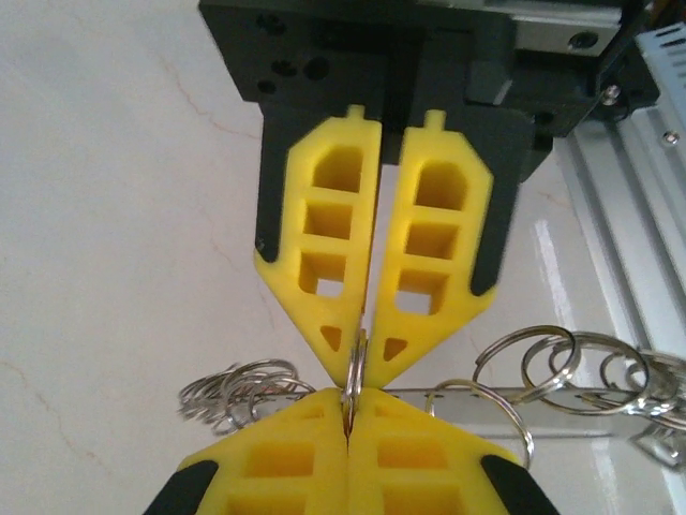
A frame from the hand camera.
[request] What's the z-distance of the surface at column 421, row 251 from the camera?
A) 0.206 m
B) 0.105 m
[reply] B) 0.105 m
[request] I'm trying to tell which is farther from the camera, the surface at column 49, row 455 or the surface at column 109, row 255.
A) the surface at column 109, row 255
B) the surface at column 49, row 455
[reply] A) the surface at column 109, row 255
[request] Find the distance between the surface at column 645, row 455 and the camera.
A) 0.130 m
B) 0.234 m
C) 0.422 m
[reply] B) 0.234 m
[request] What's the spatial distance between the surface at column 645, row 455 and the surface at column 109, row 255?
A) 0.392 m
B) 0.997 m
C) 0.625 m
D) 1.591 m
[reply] A) 0.392 m
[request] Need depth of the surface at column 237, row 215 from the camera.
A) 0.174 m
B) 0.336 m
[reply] B) 0.336 m
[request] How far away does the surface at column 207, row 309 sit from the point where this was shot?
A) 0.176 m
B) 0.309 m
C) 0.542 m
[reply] B) 0.309 m
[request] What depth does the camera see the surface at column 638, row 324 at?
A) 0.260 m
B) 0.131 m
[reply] A) 0.260 m
